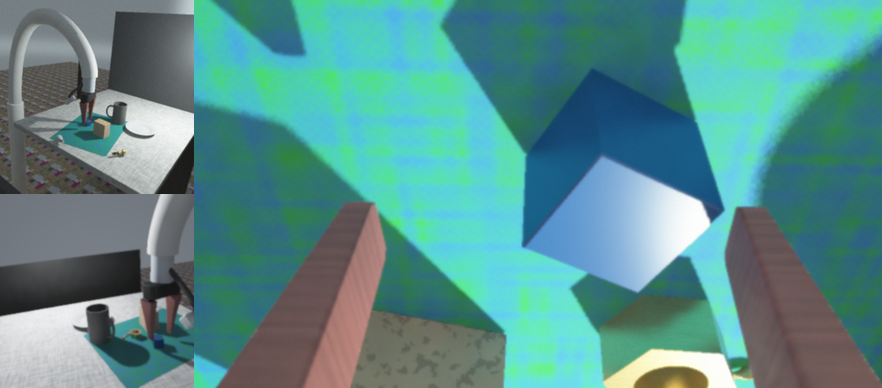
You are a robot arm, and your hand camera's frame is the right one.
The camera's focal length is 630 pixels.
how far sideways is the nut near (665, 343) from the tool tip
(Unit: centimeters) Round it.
3 centimeters to the right.
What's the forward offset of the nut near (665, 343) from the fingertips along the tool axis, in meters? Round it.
0.01 meters.
